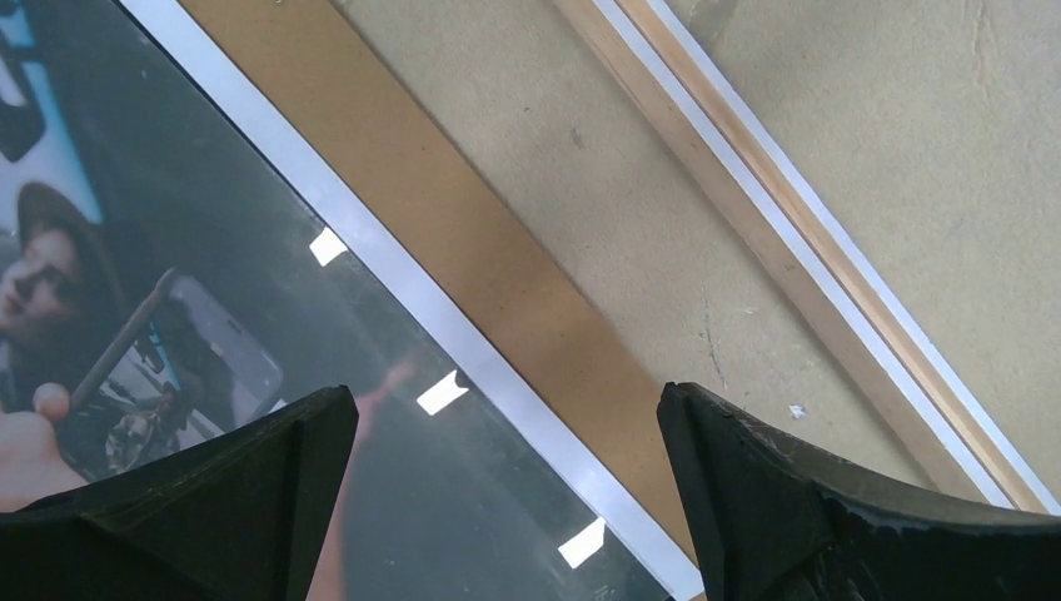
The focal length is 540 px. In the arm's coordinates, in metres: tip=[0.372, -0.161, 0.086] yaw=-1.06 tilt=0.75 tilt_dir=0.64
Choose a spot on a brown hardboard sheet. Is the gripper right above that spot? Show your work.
Brown hardboard sheet: at (289, 40)
Where the gripper would land: (537, 354)
Error right in the image ≈ -0.096 m
Error up in the image ≈ 0.121 m
Image right, in the arm's axes = (cos(yaw), sin(yaw)) = (cos(-1.06), sin(-1.06)) = (0.489, -0.872)
Image up, in the arm's axes = (-sin(yaw), cos(yaw)) = (0.872, 0.489)
Move = error right × image right + error up × image up = -0.096 × (0.489, -0.872) + 0.121 × (0.872, 0.489) = (0.059, 0.143) m
Goal = tip + move = (0.372, -0.161) + (0.059, 0.143) = (0.431, -0.018) m
Length of the move = √(0.059² + 0.143²) = 0.155 m
Lined up (within 0.02 m)? 0.155 ≥ 0.02, so no
